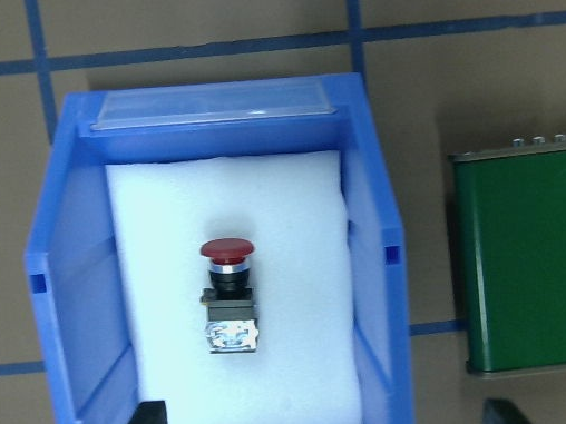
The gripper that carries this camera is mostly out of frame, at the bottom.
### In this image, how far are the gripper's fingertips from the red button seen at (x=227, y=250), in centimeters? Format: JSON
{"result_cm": 20}

